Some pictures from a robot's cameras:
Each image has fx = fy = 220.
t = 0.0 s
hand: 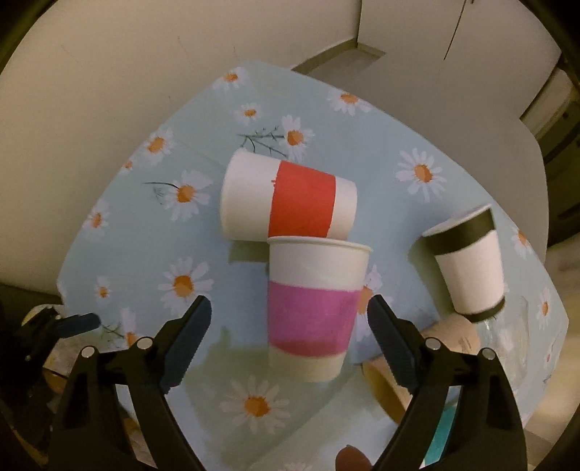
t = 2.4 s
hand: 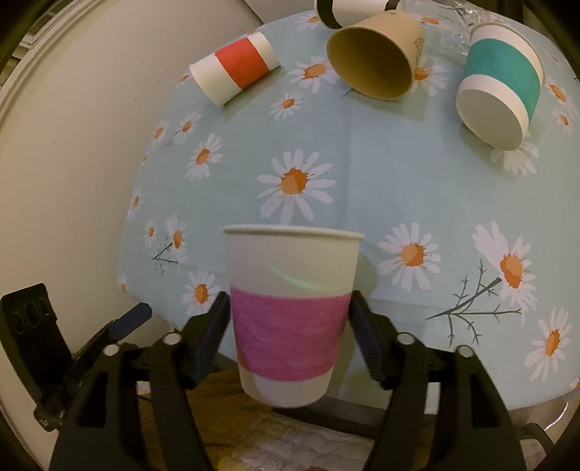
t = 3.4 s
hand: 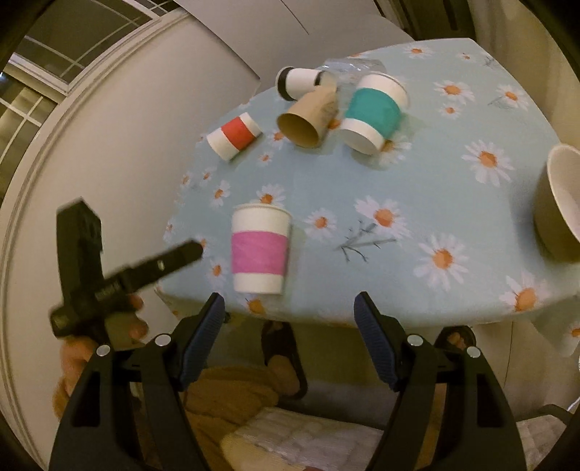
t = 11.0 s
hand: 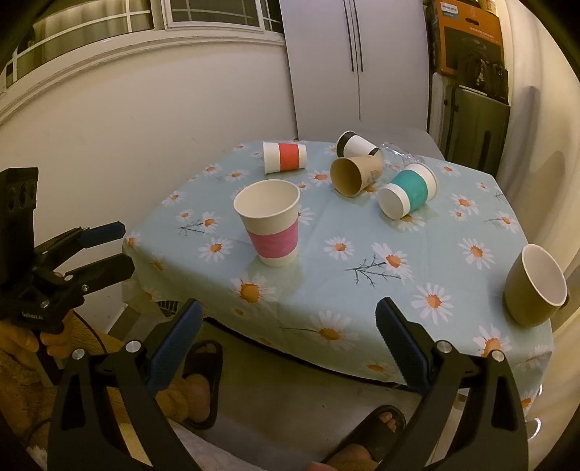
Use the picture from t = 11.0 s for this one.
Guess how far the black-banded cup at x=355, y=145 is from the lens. 424 millimeters
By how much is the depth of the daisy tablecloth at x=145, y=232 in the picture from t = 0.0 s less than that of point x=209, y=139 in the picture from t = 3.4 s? 159 millimeters
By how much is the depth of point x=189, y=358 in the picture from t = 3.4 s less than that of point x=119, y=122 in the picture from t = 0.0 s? 322 millimeters
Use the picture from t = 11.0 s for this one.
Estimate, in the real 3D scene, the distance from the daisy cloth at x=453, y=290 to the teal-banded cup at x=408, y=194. 151 millimeters
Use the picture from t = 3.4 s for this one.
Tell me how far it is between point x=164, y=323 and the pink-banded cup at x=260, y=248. 779 millimeters
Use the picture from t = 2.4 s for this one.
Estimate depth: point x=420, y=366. 58 millimeters
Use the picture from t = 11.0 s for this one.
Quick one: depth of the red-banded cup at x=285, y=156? 439 millimeters
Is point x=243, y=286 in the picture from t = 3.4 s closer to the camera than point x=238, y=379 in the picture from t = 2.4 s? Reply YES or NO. YES
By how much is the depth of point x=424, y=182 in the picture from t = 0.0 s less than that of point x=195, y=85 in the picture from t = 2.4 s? 110 millimeters
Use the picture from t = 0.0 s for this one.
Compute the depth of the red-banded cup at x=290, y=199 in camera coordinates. 141 millimeters
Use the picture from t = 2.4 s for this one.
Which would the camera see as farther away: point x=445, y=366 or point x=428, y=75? Point x=428, y=75
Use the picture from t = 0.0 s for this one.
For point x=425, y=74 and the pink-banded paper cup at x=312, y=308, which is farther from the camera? Point x=425, y=74
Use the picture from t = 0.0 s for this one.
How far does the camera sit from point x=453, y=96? 284 millimeters
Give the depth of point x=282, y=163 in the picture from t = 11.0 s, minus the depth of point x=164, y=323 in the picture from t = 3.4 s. -312 millimeters
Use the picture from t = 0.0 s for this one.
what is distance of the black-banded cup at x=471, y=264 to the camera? 125 millimeters
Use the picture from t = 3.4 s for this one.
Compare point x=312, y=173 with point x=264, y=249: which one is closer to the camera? Point x=264, y=249
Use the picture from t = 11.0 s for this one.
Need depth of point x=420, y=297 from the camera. 219 millimeters
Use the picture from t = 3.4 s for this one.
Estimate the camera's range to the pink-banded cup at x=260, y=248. 230 millimeters
